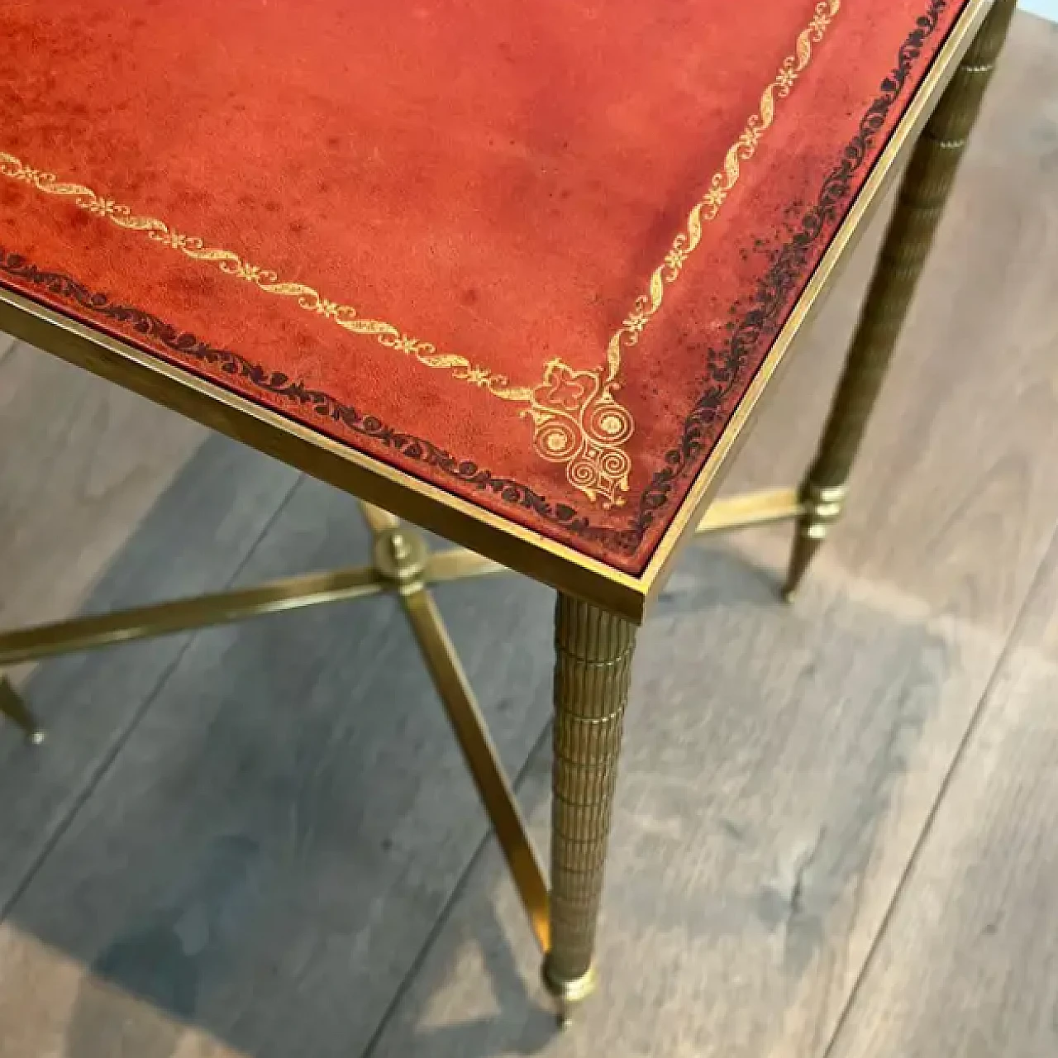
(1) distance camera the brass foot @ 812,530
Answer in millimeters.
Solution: Approx. 1282 millimeters.
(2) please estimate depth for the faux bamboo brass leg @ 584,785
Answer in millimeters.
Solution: Approx. 903 millimeters.
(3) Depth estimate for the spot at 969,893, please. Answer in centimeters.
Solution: Approx. 125.4 centimeters.
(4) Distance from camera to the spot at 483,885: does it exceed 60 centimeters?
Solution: Yes.
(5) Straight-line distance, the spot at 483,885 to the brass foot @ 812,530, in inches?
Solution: Approx. 13.0 inches.
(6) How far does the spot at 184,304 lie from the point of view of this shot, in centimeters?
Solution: Approx. 79.4 centimeters.
